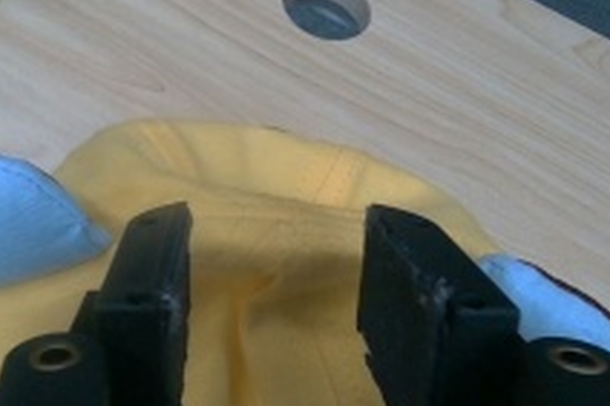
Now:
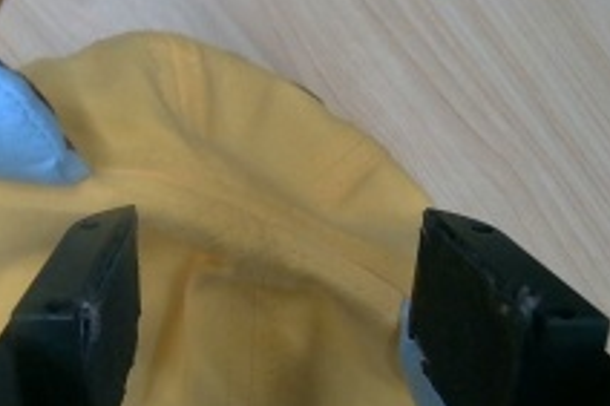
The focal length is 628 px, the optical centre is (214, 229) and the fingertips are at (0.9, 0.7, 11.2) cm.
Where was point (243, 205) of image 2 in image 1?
[265, 214]
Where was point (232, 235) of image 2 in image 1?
[268, 241]
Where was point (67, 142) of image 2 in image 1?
[85, 212]
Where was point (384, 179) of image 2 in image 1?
[376, 174]
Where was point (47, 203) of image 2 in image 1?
[83, 282]
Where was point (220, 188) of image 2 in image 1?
[238, 208]
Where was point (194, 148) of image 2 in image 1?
[198, 185]
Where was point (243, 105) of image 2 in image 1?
[223, 153]
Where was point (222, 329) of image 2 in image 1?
[293, 362]
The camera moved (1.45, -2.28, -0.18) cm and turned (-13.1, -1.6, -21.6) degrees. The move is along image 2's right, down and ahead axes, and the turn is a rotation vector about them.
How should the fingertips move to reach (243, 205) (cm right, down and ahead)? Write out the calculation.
Match in image 1: (265, 214)
Lens distortion: small
With the camera's turn undone = (265, 214) rotated by (13.1, 1.6, 21.6) degrees = (313, 94)
Parallax in y = 94 − 205 = -111 px
Pixels from centre = 94 − 229 = -135 px
Depth = (focal length × move down − pixels from centre × move ahead) / parallax = (628 × (-2.28) − (-135) × (-0.18)) / (-111) = (-1431.84 − 24.3) / (-111) = -1456.14 / (-111) = 13.1 cm
Right of the camera = (x − centre x) × depth / focal length = (243 − 214) × 13.1 / 628 = 0.6 cm
Down from the camera = (y − centre y) × depth / focal length = (205 − 229) × 13.1 / 628 = -0.5 cm
From the fingertips = (right, down, depth) − fingertips = (0.6, -0.5, 13.1) − (0.9, 0.7, 11.2) = (-0.3, -1.2, 1.9) cm
Between the fingers? no
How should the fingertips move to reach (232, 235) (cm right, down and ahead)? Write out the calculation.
Match in image 1: (268, 241)
Lens distortion: small
With the camera's turn undone = (268, 241) rotated by (13.1, 1.6, 21.6) degrees = (305, 122)
Parallax in y = 122 − 235 = -113 px
Pixels from centre = 122 − 229 = -107 px
Depth = (focal length × move down − pixels from centre × move ahead) / parallax = (628 × (-2.28) − (-107) × (-0.18)) / (-113) = (-1431.84 − 19.26) / (-113) = -1451.1 / (-113) = 12.8 cm
Right of the camera = (x − centre x) × depth / focal length = (232 − 214) × 12.8 / 628 = 0.4 cm
Down from the camera = (y − centre y) × depth / focal length = (235 − 229) × 12.8 / 628 = 0.1 cm
From the fingertips = (right, down, depth) − fingertips = (0.4, 0.1, 12.8) − (0.9, 0.7, 11.2) = (-0.5, -0.6, 1.6) cm
Between the fingers? no
